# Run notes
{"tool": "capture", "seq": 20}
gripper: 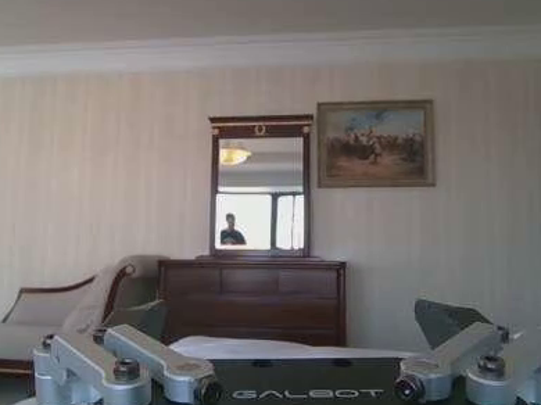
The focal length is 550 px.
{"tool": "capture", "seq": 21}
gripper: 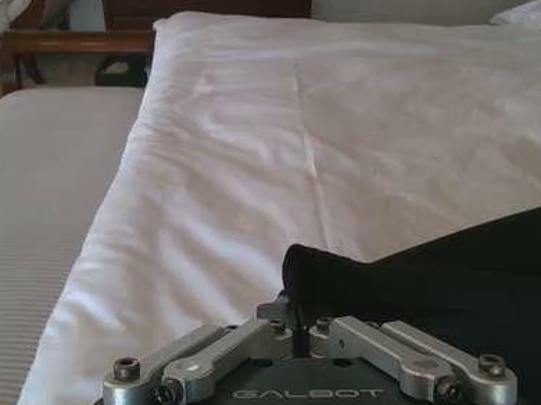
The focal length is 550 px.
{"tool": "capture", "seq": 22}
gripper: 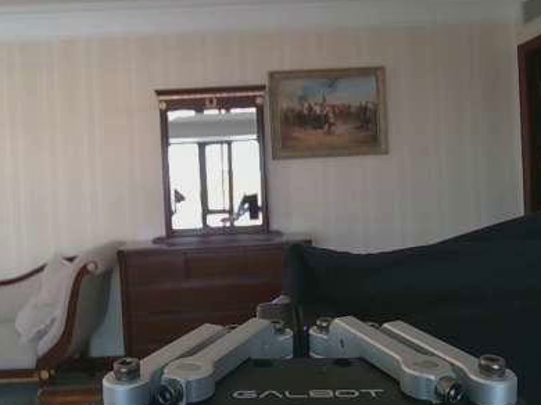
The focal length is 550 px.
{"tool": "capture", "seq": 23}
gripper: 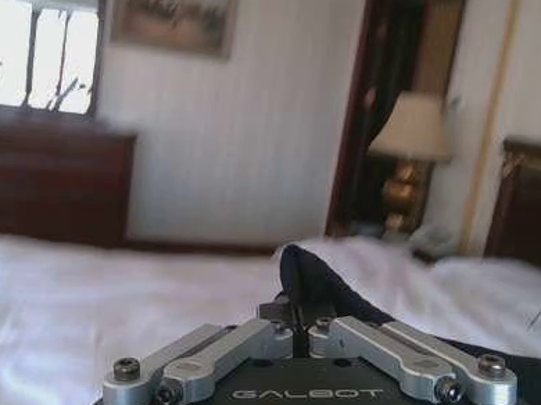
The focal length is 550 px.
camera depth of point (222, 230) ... 3.99 meters.
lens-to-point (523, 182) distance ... 2.40 meters.
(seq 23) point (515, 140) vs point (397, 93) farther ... Point (397, 93).
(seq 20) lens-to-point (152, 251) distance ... 3.90 meters.
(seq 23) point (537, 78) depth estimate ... 2.41 meters.
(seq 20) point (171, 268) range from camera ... 3.39 meters.
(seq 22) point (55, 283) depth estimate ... 3.25 meters.
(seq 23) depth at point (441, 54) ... 3.02 meters.
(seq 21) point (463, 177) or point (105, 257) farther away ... Point (463, 177).
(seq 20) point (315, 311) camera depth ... 3.27 meters.
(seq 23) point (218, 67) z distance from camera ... 3.72 meters.
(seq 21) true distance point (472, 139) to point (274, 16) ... 2.32 meters.
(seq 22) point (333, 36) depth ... 3.72 meters.
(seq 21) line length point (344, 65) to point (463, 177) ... 0.50 meters.
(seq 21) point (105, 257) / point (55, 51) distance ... 1.17 meters.
